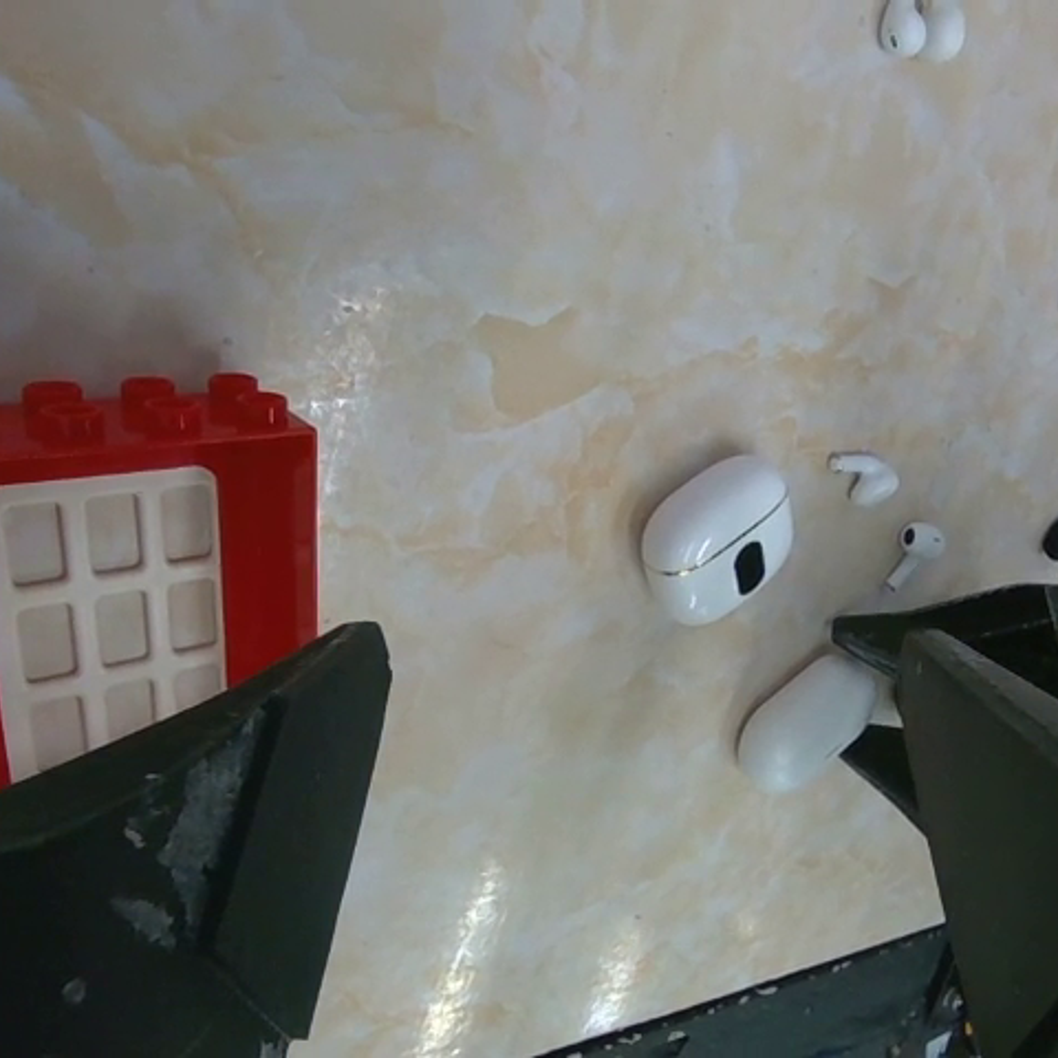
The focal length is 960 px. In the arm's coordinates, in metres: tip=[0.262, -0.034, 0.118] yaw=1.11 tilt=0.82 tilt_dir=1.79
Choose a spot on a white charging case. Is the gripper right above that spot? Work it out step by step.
White charging case: pixel (719, 530)
Going straight down, the gripper lands at: (348, 479)
Error right in the image ≈ 0.101 m
Error up in the image ≈ -0.033 m
Image right, in the arm's axes = (cos(yaw), sin(yaw)) = (cos(1.11), sin(1.11)) = (0.445, 0.896)
Image up, in the arm's axes = (-sin(yaw), cos(yaw)) = (-0.896, 0.445)
Move = error right × image right + error up × image up = 0.101 × (0.445, 0.896) + (-0.033) × (-0.896, 0.445) = (0.075, 0.076) m
New position = tip + move = (0.262, -0.034) + (0.075, 0.076) = (0.337, 0.042) m
Distance to move = √(0.075² + 0.076²) = 0.107 m
Lined up (within 0.02 m)? 0.107 ≥ 0.02, so no
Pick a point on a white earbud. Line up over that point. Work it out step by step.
White earbud: pixel (876, 479)
Going straight down, the gripper lands at: (348, 479)
Error right in the image ≈ 0.196 m
Error up in the image ≈ -0.042 m
Image right, in the arm's axes = (cos(yaw), sin(yaw)) = (cos(1.11), sin(1.11)) = (0.445, 0.896)
Image up, in the arm's axes = (-sin(yaw), cos(yaw)) = (-0.896, 0.445)
Move = error right × image right + error up × image up = 0.196 × (0.445, 0.896) + (-0.042) × (-0.896, 0.445) = (0.125, 0.157) m
New position = tip + move = (0.262, -0.034) + (0.125, 0.157) = (0.387, 0.123) m
Distance to move = √(0.125² + 0.157²) = 0.201 m
Lined up already (within 0.02 m)? 0.201 ≥ 0.02, so no
